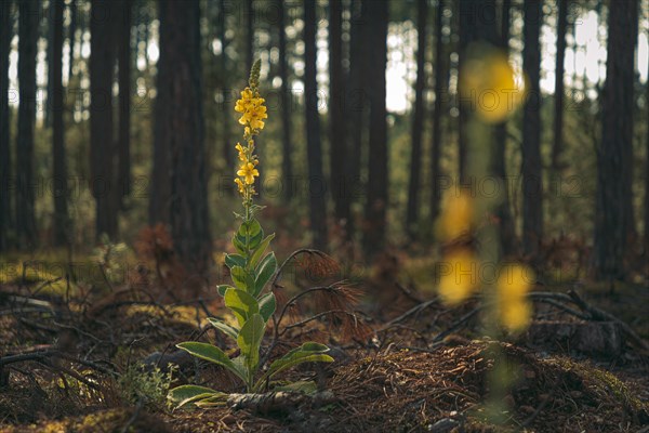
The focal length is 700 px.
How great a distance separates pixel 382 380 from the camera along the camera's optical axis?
13.0ft

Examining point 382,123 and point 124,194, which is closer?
point 382,123

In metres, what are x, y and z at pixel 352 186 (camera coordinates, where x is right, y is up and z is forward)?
(0.81, 0.87, 20.56)

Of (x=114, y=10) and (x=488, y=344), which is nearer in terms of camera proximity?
(x=488, y=344)

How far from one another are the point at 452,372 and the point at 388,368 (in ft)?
1.23

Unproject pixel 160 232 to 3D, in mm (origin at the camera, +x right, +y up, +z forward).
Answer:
(-1969, -188, 8414)

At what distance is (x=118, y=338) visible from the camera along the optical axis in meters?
5.80

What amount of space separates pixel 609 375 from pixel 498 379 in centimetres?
96

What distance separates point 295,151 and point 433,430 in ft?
121

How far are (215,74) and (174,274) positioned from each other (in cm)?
1513

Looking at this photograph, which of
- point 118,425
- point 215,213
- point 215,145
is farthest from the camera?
point 215,145

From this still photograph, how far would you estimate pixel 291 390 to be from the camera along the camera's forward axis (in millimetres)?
3822

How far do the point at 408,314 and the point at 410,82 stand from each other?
34.1 m

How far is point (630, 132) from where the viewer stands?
9.95 m

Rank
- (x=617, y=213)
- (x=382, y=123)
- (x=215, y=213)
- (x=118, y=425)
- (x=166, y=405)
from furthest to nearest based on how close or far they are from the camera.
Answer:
(x=215, y=213) > (x=382, y=123) > (x=617, y=213) > (x=166, y=405) > (x=118, y=425)

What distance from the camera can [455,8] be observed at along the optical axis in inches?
928

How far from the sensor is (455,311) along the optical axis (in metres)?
6.88

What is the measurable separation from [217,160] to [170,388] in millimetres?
23695

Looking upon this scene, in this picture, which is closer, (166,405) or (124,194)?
(166,405)

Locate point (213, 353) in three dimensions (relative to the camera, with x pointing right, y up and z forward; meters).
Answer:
(-0.64, -0.78, 4.02)

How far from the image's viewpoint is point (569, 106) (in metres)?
22.9

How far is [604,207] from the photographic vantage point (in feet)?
32.1

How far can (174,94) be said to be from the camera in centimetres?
1080
